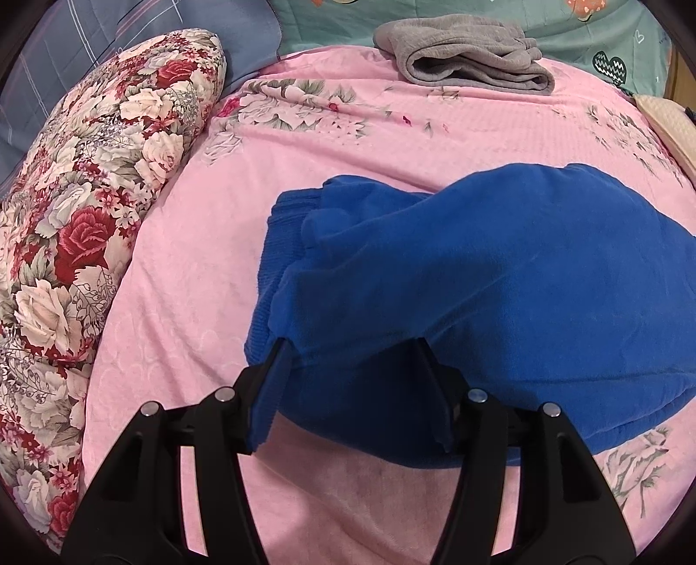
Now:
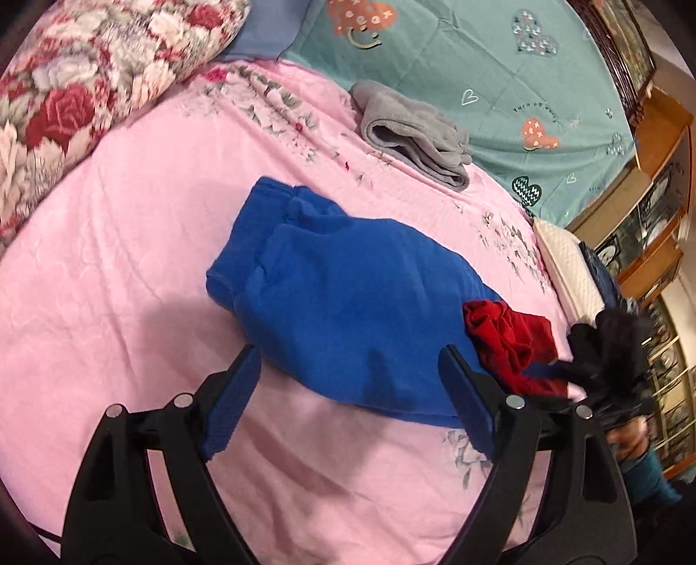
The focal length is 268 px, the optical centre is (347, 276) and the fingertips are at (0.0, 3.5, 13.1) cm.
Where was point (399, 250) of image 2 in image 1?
[506, 200]
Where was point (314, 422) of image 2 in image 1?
[418, 493]
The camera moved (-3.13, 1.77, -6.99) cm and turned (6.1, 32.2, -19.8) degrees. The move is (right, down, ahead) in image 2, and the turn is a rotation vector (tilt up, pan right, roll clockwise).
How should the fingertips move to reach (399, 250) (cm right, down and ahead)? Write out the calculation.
Same point in image 1: (506, 200)
Lens distortion: too large to triangulate
Depth ≈ 19.3 cm
Right of the camera = (x - centre x) * depth / focal length = (399 - 347) * 19.3 / 268 = 3.7 cm
Down from the camera = (y - centre y) * depth / focal length = (250 - 276) * 19.3 / 268 = -1.9 cm
Offset = (right, down, depth) - fingertips = (3.7, -1.9, 19.3) - (0.0, 3.5, 13.1) = (3.7, -5.4, 6.2) cm
Between the fingers? no
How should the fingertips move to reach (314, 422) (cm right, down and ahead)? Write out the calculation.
Same point in image 1: (418, 493)
Lens distortion: large, but it has little effect on this depth
Without the rotation = (418, 493) rotated by (-6.1, -32.2, 19.8) degrees = (162, 556)
Parallax in x = 162 - 314 = -152 px
Pixels from centre = 162 - 347 = -185 px
Depth = (focal length * move right - pixels from centre * move ahead) / parallax = (268 * (-3.13) - (-185) * (-6.99)) / (-152) = (-838.84 - 1293.15) / (-152) = -2131.99 / (-152) = 14.0 cm
Right of the camera ≈ -2.0 cm
Down from the camera ≈ 8.6 cm
Offset = (right, down, depth) - fingertips = (-2.0, 8.6, 14.0) - (0.0, 3.5, 13.1) = (-2.0, 5.1, 0.9) cm
Between the fingers? no
